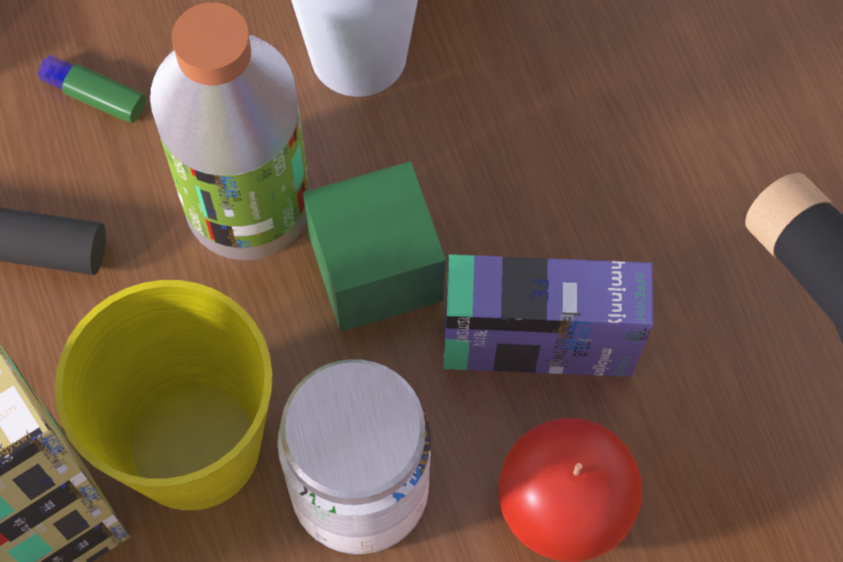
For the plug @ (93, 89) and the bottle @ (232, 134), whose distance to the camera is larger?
The plug is more distant.
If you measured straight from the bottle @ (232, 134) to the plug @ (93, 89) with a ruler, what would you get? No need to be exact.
Straight line: 0.16 m.
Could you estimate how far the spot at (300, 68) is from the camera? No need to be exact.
It's about 0.79 m away.
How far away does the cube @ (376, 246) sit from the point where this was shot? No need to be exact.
Roughly 0.70 m.
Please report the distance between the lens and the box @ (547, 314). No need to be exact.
Maybe 0.67 m.
